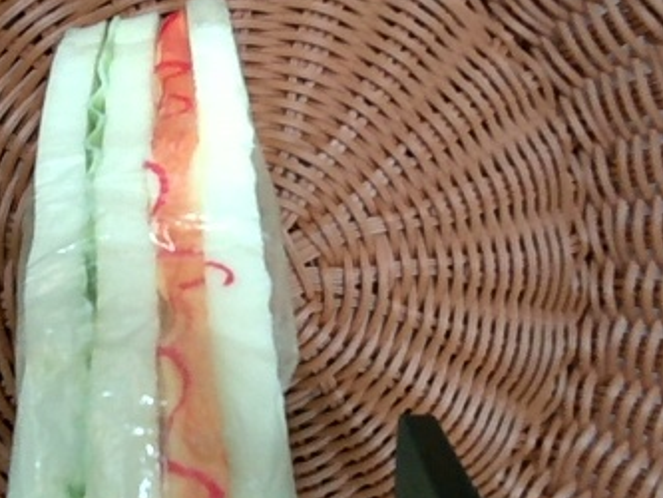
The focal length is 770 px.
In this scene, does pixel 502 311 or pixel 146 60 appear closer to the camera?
pixel 146 60

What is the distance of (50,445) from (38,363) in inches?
0.60

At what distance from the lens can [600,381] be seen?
0.828 ft

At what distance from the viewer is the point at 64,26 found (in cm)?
20.9

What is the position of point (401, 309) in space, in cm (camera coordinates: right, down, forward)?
(2.0, 1.8, 24.1)

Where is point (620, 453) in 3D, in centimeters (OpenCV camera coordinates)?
(8.3, 5.9, 24.2)

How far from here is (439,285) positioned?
0.241 meters

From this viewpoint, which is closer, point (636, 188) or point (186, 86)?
point (186, 86)

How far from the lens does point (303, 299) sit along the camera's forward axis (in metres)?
0.237

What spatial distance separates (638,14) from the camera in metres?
0.210

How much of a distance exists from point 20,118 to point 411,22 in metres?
0.118

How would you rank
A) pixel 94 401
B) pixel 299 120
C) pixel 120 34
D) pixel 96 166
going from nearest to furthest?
1. pixel 94 401
2. pixel 96 166
3. pixel 120 34
4. pixel 299 120

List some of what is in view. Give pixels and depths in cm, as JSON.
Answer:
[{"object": "sandwich", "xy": [154, 313], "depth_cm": 14.3}]

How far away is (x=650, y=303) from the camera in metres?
0.240

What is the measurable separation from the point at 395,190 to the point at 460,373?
0.199ft

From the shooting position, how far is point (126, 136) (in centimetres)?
16.0

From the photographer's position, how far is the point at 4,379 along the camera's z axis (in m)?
0.221

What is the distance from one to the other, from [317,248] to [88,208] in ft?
0.310
